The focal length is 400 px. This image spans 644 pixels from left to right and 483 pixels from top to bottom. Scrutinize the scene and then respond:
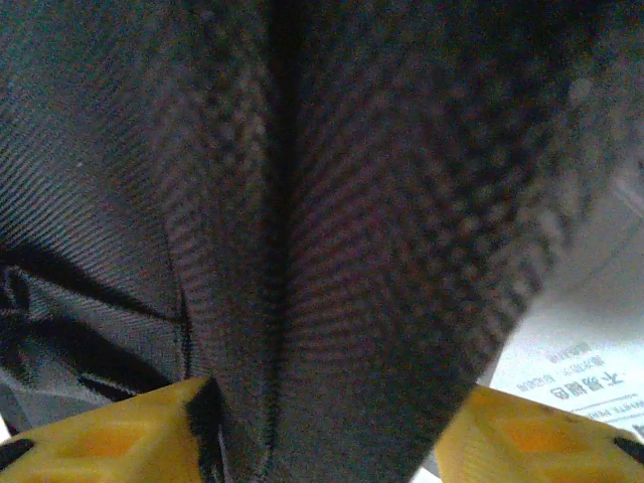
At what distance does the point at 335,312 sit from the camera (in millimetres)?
66

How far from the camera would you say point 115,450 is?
0.07 meters

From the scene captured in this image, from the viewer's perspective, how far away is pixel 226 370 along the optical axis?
0.08m

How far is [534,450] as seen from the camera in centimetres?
6.6

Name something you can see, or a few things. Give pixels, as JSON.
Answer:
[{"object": "printed sheet", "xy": [584, 373]}]

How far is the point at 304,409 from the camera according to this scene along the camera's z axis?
0.251ft

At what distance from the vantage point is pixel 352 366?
6.8cm

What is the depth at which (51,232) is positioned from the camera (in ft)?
0.35

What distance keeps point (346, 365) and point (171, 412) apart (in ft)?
0.11

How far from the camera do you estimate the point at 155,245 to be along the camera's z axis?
0.317 ft

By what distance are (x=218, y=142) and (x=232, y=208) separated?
0.01 metres

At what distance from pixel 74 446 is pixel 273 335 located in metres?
0.04

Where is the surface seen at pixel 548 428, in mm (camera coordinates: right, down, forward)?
(39, 31, 67)

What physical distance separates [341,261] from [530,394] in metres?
0.09

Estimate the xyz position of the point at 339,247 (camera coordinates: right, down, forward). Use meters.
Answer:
(0.003, 0.000, 0.061)

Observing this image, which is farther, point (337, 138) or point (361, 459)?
point (361, 459)
